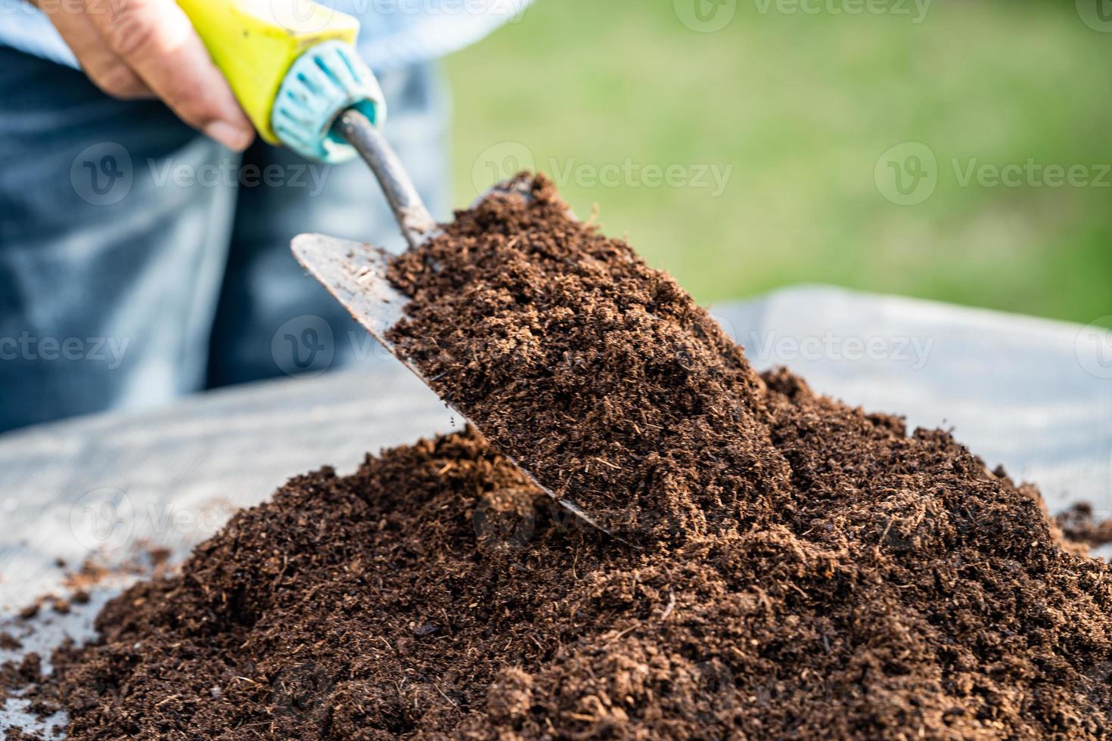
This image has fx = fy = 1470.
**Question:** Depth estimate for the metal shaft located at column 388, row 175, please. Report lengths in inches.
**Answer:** 17.4

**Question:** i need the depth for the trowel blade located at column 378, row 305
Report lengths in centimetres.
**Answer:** 41.5

